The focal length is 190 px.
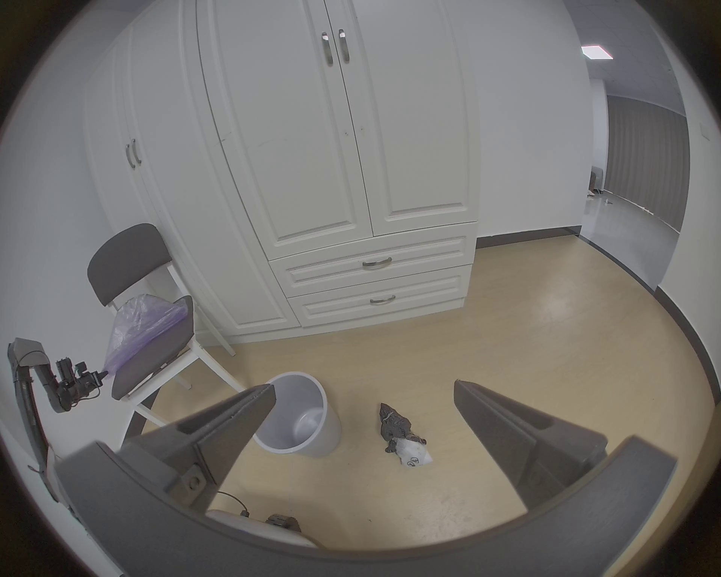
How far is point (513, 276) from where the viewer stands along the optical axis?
3.304 feet

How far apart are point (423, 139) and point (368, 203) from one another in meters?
0.26

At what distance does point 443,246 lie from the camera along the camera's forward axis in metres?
0.69

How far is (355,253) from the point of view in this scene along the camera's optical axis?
690 millimetres

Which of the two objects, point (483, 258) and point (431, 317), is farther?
point (483, 258)

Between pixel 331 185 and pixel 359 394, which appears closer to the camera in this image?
pixel 331 185

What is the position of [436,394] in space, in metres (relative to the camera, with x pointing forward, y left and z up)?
(0.612, -0.268, -0.374)

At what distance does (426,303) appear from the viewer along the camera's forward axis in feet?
2.82

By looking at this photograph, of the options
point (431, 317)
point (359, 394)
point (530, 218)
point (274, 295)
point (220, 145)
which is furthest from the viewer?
point (530, 218)

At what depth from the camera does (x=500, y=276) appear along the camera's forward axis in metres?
1.03

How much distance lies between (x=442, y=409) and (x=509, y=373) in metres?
0.30

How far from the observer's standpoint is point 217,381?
31.01 inches

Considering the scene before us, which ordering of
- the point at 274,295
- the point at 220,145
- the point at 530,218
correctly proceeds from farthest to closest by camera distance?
the point at 530,218 → the point at 274,295 → the point at 220,145

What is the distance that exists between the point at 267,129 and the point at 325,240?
15.60 inches

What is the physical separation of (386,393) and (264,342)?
2.279 ft

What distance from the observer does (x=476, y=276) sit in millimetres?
1078

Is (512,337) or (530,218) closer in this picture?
(512,337)

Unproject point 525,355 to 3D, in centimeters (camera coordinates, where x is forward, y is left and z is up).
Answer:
(62.5, -67.7, -27.0)

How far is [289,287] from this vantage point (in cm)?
76.2

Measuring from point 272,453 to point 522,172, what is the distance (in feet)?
6.67

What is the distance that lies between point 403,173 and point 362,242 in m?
0.26

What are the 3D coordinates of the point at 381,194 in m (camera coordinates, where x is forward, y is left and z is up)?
(0.575, -0.066, 0.298)

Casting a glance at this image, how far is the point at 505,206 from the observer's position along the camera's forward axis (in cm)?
112.2
